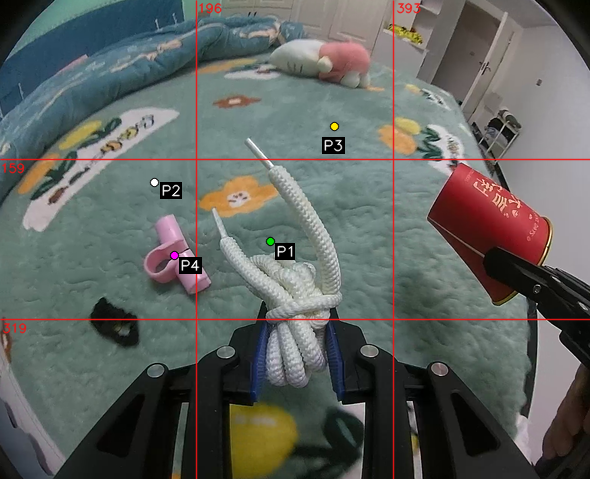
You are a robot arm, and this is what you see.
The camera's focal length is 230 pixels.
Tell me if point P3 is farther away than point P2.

Yes.

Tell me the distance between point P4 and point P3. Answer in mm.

Approx. 316 millimeters.

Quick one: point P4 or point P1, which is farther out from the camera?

Point P1.

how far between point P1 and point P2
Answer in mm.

Approx. 167 millimeters.

